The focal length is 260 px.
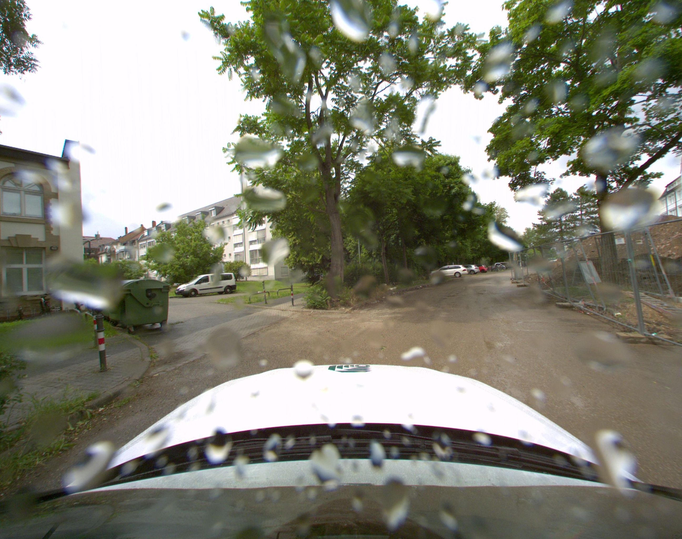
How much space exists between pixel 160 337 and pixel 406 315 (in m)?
6.69

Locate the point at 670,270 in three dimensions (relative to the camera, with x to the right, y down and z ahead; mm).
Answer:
(12050, 78, 9463)

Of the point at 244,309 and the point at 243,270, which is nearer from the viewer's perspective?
the point at 244,309

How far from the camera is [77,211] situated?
1336 centimetres

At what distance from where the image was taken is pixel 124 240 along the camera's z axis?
78026mm

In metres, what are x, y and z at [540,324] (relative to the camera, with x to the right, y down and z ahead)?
(4.52, 1.31, 5.93)

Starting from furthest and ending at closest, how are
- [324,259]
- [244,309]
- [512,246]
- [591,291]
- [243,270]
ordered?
[512,246]
[243,270]
[324,259]
[244,309]
[591,291]

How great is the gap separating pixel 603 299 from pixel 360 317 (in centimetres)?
690

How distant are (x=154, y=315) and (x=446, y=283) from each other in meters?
18.4

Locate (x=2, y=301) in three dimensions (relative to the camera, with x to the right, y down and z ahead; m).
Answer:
(-15.40, 1.47, 11.45)

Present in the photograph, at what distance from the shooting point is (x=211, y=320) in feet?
27.8

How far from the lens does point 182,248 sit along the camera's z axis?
2823 cm

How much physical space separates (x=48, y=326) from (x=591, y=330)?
47.4 ft

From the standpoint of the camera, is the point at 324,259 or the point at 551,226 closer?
the point at 324,259

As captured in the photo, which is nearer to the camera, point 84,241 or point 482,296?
point 482,296

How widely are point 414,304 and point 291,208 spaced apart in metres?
6.09

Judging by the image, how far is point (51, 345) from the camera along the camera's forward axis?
5.51 m

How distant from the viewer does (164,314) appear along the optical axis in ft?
23.5

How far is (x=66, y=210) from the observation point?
515 inches

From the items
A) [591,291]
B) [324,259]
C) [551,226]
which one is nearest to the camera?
[591,291]

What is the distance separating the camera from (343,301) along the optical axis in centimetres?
948

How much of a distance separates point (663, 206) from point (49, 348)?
383 ft

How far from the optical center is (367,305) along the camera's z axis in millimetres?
10109
